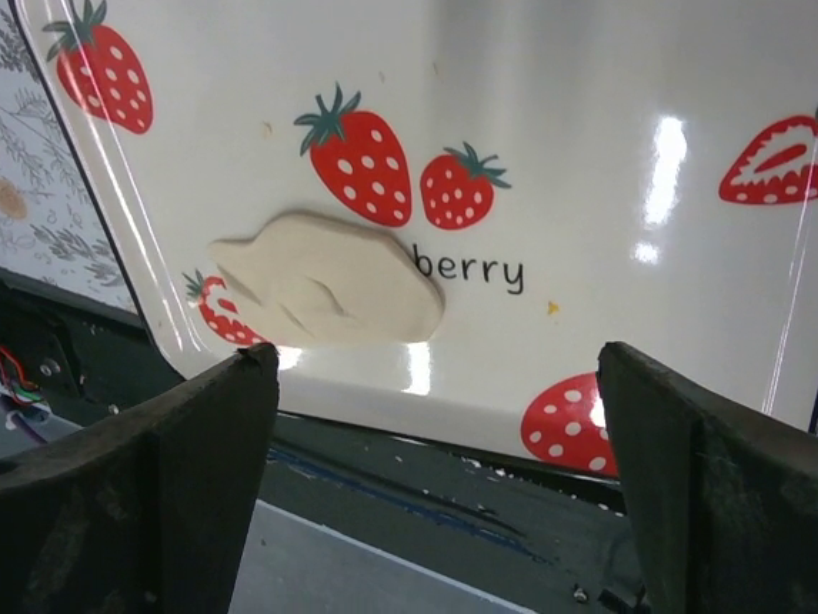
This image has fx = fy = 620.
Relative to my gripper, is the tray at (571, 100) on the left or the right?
My answer: right.
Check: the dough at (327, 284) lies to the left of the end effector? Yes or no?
yes
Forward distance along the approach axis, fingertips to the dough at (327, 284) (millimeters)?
114 mm.
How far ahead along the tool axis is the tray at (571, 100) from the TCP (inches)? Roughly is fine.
4 in in the pointing direction.
